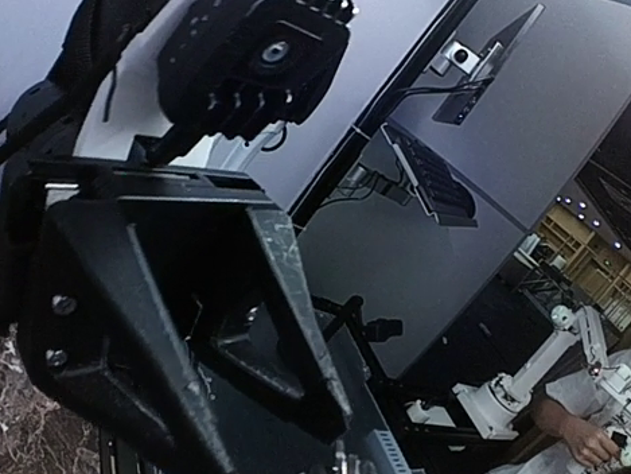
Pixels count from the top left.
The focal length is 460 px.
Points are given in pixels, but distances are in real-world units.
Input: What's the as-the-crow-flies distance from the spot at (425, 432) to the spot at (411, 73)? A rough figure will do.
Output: 0.63 metres
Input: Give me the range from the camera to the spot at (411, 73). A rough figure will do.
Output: 0.74 metres
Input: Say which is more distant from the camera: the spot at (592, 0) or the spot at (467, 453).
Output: the spot at (592, 0)
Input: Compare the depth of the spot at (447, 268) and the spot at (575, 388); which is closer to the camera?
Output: the spot at (575, 388)
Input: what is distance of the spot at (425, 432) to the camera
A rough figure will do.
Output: 0.77 metres
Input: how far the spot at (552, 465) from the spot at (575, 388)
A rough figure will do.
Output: 0.17 metres
